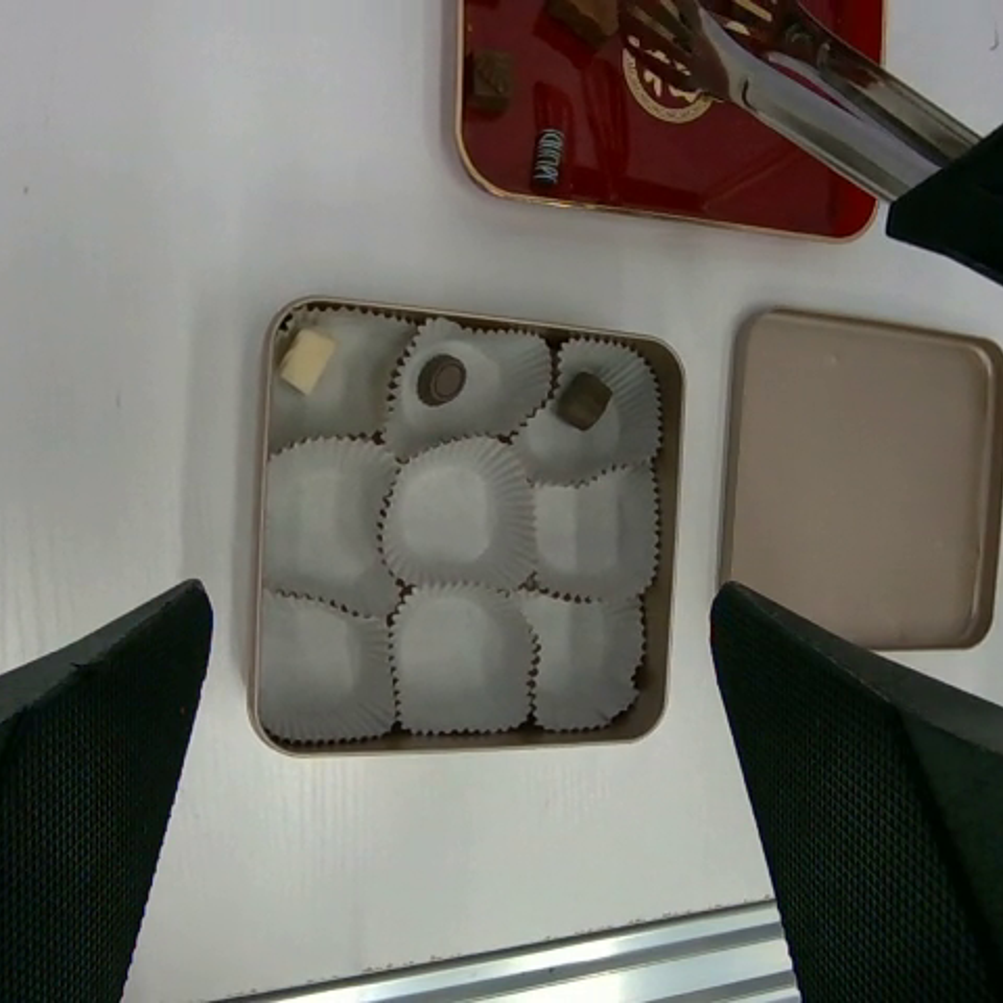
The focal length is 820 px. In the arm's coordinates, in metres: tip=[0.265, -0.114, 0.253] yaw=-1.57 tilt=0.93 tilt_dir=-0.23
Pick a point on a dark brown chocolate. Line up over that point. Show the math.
Dark brown chocolate: pixel (586, 398)
Spot straight below the gripper: (319, 555)
Offset right in the image: about 0.125 m
Offset up in the image: about 0.073 m
Image right, in the arm's axes = (cos(yaw), sin(yaw)) = (cos(-1.57), sin(-1.57)) = (0.001, -1.000)
Image up, in the arm's axes = (-sin(yaw), cos(yaw)) = (1.000, 0.001)
Move = offset right * image right + offset up * image up = 0.125 * (0.001, -1.000) + 0.073 * (1.000, 0.001) = (0.073, -0.125) m
Goal = tip + move = (0.265, -0.114) + (0.073, -0.125) = (0.338, -0.239) m
Distance to move = sqrt(0.073^2 + (-0.125)^2) = 0.145 m
Lined up already (within 0.02 m)? 0.145 >= 0.02, so no
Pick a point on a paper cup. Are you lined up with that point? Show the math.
Paper cup: pixel (464, 648)
Spot straight below the gripper: (319, 555)
Offset right in the image: about 0.065 m
Offset up in the image: about -0.044 m
Image right, in the arm's axes = (cos(yaw), sin(yaw)) = (cos(-1.57), sin(-1.57)) = (0.001, -1.000)
Image up, in the arm's axes = (-sin(yaw), cos(yaw)) = (1.000, 0.001)
Move = offset right * image right + offset up * image up = 0.065 * (0.001, -1.000) + (-0.044) * (1.000, 0.001) = (-0.044, -0.065) m
Goal = tip + move = (0.265, -0.114) + (-0.044, -0.065) = (0.221, -0.179) m
Distance to move = sqrt((-0.044)^2 + (-0.065)^2) = 0.078 m
Lined up (within 0.02 m)? 0.078 >= 0.02, so no
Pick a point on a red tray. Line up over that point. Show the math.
Red tray: pixel (655, 151)
Spot straight below the gripper: (319, 555)
Offset right in the image: about 0.171 m
Offset up in the image: about 0.204 m
Image right, in the arm's axes = (cos(yaw), sin(yaw)) = (cos(-1.57), sin(-1.57)) = (0.001, -1.000)
Image up, in the arm's axes = (-sin(yaw), cos(yaw)) = (1.000, 0.001)
Move = offset right * image right + offset up * image up = 0.171 * (0.001, -1.000) + 0.204 * (1.000, 0.001) = (0.204, -0.171) m
Goal = tip + move = (0.265, -0.114) + (0.204, -0.171) = (0.469, -0.285) m
Distance to move = sqrt(0.204^2 + (-0.171)^2) = 0.266 m
Lined up already (within 0.02 m)? 0.266 >= 0.02, so no
